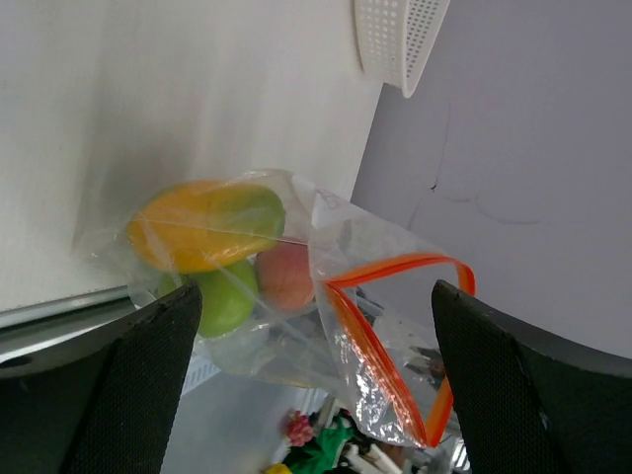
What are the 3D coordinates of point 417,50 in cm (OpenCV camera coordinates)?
(18.7, -33.6, 70.7)

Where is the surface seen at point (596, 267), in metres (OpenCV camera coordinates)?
(0.537, 0.065, 0.723)

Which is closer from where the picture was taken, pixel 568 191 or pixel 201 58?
pixel 201 58

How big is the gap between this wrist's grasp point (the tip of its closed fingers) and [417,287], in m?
0.74

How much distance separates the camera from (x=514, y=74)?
759 mm

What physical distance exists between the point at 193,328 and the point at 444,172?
769mm

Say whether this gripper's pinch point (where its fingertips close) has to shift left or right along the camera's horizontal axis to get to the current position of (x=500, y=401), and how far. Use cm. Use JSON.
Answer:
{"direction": "right", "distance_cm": 4.8}

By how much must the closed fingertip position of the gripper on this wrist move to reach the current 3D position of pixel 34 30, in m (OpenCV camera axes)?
(-0.140, -0.120, 0.045)

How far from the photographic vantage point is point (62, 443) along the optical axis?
7.0cm

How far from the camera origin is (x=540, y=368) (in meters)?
0.08

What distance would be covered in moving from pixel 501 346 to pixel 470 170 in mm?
775

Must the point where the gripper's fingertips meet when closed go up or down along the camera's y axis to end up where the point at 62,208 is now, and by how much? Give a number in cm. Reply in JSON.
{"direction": "up", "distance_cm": 3.3}

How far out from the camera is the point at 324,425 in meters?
1.33

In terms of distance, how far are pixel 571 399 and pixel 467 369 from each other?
0.05m

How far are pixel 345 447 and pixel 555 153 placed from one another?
1.20 m

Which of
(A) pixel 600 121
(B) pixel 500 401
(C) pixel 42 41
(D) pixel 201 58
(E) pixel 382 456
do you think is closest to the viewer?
(B) pixel 500 401

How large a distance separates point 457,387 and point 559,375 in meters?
0.06

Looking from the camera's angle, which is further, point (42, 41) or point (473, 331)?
point (42, 41)

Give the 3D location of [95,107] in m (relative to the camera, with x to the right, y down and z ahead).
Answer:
(-0.136, -0.078, 0.237)

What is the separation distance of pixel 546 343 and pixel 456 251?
0.77 metres

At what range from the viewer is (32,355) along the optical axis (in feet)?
0.26

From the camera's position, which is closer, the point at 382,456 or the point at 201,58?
the point at 201,58

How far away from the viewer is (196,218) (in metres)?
0.24

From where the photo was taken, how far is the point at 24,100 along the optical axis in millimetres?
201

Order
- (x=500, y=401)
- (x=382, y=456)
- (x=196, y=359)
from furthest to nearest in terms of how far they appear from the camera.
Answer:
(x=382, y=456), (x=196, y=359), (x=500, y=401)

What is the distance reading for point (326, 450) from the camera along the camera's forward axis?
1.31m

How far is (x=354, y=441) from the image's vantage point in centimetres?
139.6
